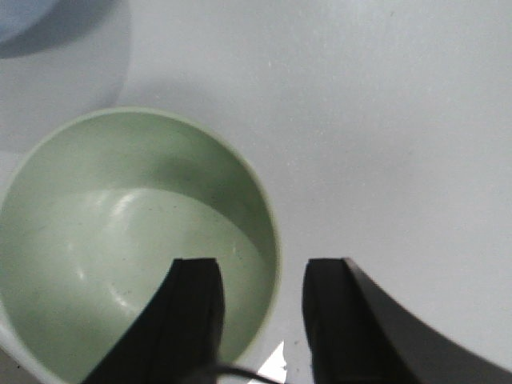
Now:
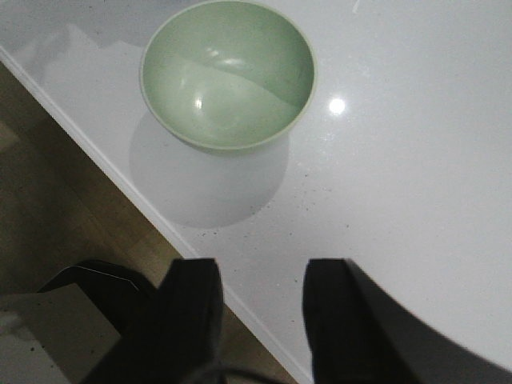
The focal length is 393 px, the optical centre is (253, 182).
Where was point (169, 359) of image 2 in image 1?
on the gripper
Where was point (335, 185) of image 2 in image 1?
hidden
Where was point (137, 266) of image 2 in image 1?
hidden
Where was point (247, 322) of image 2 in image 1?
out of view
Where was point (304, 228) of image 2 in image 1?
out of view
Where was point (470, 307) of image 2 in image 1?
out of view
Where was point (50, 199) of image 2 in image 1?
hidden
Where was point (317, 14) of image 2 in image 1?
[281, 27]
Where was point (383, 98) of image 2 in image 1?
[412, 177]
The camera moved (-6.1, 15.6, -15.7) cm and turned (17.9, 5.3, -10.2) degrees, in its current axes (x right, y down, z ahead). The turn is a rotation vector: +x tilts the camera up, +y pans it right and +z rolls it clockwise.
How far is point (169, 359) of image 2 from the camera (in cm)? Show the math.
Same point in image 1: it moves with the camera, so can't triangulate
Estimated depth: about 7.3 cm
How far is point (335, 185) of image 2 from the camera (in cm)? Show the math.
Same point in image 1: hidden, so can't triangulate
Estimated depth: about 33.5 cm
